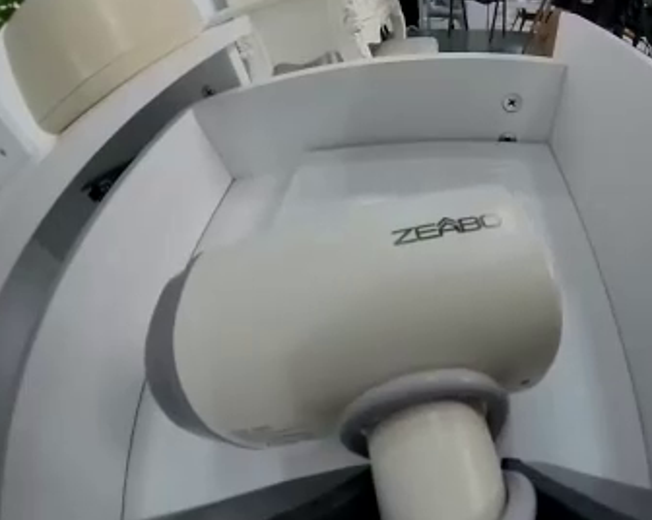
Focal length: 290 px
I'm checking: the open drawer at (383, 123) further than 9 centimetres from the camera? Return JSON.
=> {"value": true}
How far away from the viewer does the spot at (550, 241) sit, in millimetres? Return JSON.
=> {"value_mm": 135}
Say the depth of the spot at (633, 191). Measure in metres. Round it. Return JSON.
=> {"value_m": 0.08}
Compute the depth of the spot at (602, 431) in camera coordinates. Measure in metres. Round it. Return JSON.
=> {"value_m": 0.07}
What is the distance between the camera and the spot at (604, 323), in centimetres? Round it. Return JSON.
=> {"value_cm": 9}
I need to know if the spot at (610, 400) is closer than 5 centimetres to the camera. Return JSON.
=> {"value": false}
